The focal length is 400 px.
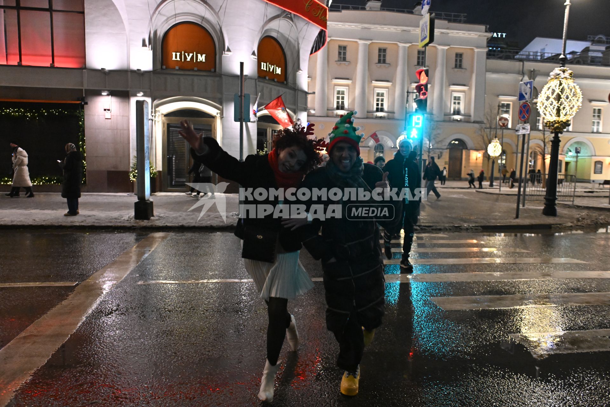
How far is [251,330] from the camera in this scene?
3996mm

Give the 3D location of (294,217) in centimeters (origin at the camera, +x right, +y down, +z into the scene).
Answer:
(-8, 10, 288)

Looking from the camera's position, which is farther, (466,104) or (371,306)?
(466,104)

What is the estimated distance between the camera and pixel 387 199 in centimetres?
312

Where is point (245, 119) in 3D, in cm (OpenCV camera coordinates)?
(-160, -225, 1082)

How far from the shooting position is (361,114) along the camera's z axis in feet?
137

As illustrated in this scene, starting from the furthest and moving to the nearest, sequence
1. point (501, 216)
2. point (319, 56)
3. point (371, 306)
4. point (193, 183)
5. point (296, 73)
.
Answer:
point (319, 56)
point (296, 73)
point (193, 183)
point (501, 216)
point (371, 306)

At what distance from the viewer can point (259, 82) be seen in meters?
17.4

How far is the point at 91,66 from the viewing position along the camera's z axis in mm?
16141

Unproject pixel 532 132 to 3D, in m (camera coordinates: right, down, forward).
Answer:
(25.92, -8.05, 45.81)

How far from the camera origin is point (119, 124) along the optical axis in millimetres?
16547

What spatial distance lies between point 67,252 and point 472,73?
149ft

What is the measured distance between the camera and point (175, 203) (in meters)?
14.1

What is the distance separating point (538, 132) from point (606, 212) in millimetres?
34669

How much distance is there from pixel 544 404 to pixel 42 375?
12.2 feet

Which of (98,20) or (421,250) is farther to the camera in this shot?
(98,20)

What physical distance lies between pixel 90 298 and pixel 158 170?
13105mm

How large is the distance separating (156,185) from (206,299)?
13.3m

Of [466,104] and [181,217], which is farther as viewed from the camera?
[466,104]

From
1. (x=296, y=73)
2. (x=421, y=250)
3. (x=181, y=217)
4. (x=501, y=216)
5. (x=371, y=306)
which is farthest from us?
(x=296, y=73)

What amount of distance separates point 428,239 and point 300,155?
717 centimetres

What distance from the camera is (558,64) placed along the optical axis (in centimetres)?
4403

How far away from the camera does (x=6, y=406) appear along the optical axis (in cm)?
268
